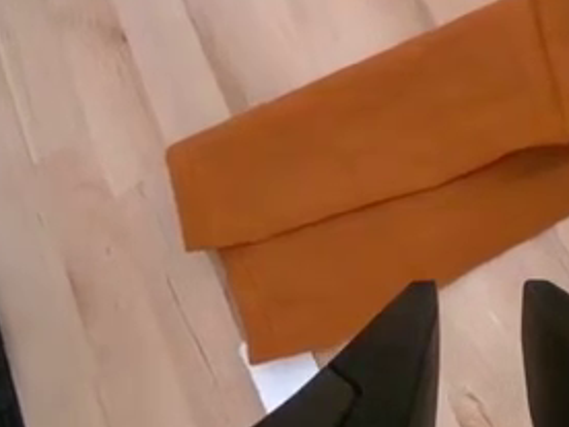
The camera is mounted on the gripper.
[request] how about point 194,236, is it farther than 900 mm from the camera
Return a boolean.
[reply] false
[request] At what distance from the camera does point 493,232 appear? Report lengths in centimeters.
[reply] 34.6 cm
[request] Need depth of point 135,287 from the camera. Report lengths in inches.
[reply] 17.0 in
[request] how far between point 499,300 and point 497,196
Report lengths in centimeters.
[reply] 5.6 cm
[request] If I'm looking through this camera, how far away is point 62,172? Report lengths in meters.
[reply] 0.475 m
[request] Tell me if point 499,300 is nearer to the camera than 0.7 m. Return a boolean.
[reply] true
